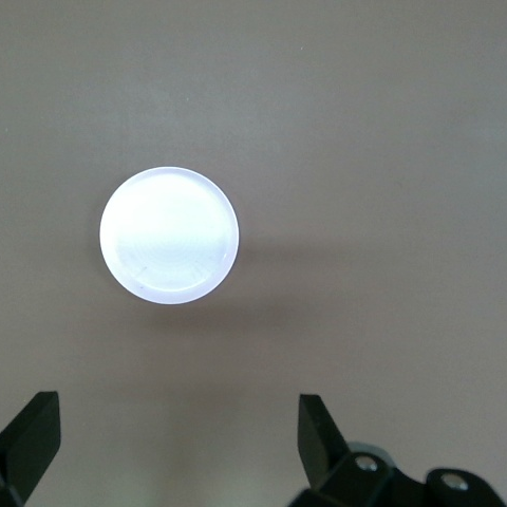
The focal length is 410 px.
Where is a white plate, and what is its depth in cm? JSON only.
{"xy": [169, 235], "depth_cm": 55.9}
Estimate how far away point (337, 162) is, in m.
0.550
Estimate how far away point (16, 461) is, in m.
0.116
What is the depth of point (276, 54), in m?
0.525
